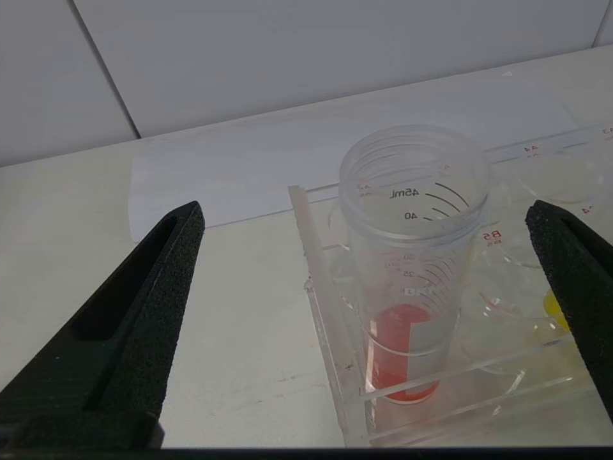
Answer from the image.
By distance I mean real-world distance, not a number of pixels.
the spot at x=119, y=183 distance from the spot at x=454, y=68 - 11 in
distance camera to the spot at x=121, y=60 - 11 in
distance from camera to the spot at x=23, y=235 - 11 in
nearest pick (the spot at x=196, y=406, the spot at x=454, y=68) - the spot at x=196, y=406
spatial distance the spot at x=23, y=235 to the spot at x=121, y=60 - 5 in
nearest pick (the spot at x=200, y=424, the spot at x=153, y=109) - the spot at x=200, y=424
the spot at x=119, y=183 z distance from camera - 12 in
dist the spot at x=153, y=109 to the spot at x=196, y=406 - 9 in
